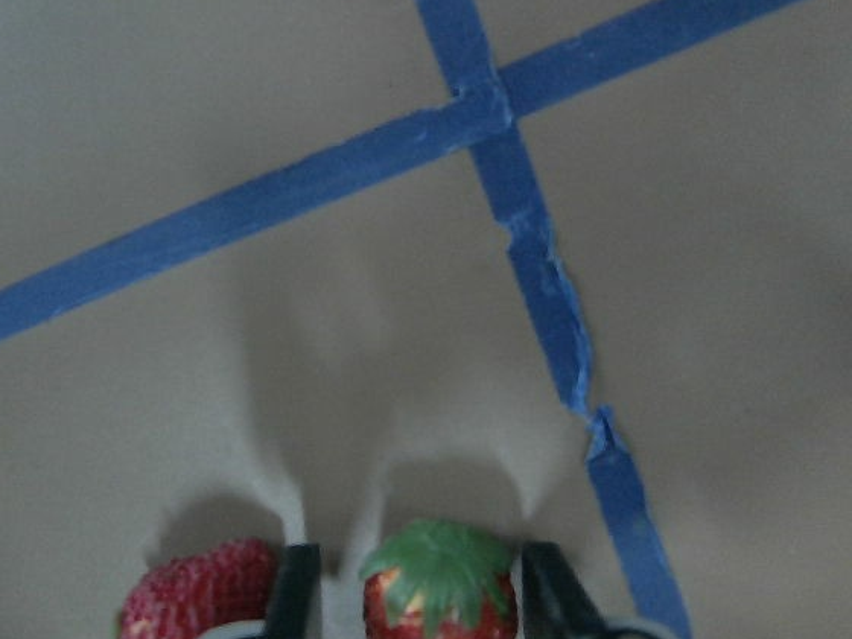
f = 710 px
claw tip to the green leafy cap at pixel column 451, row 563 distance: 26 millimeters
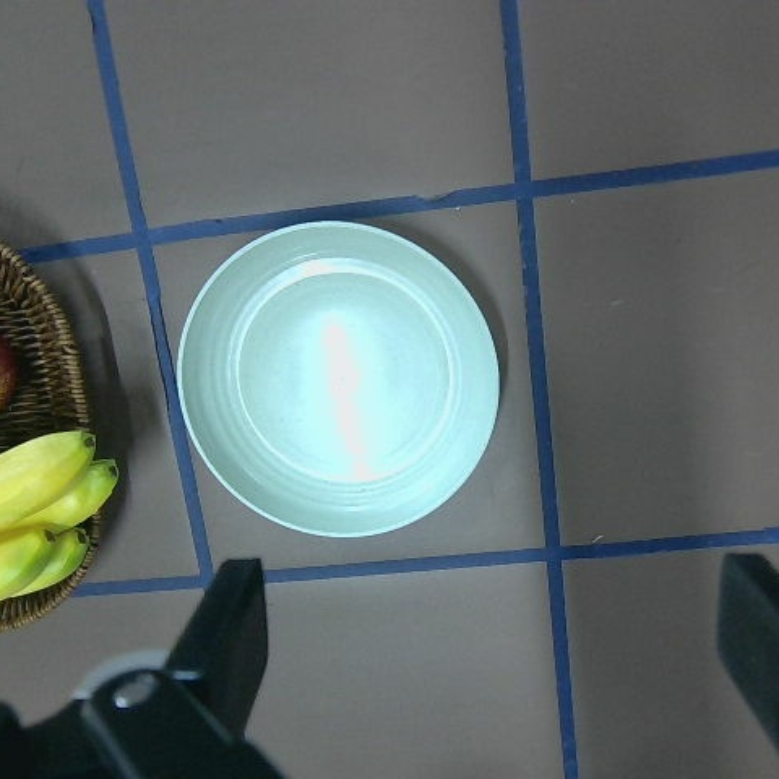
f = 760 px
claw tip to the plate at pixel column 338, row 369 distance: 333 millimeters
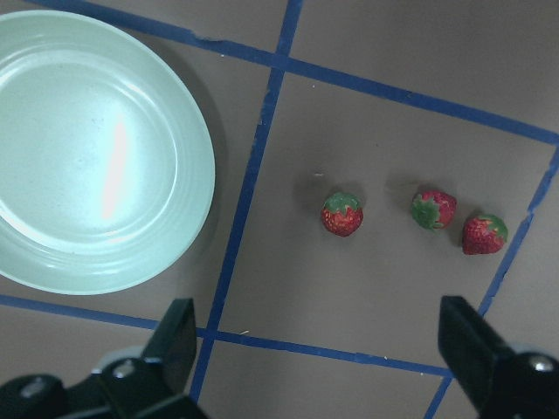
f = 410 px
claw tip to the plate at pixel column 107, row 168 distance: 209 millimeters
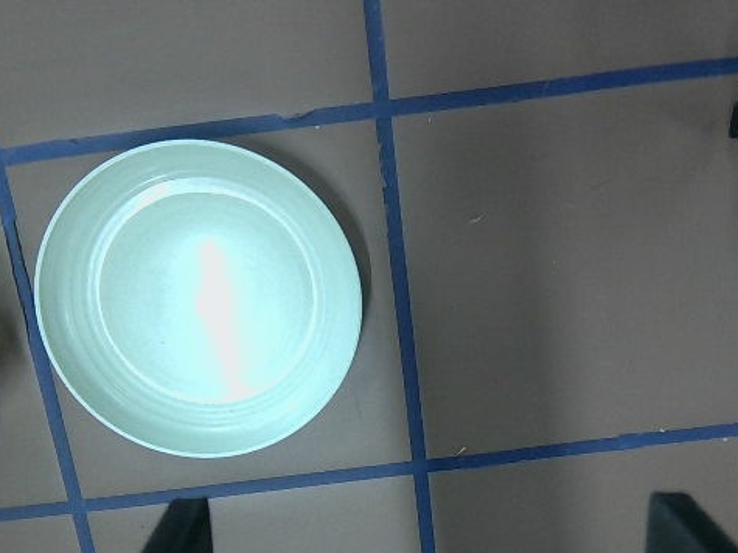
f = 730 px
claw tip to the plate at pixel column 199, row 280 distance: 330 millimeters
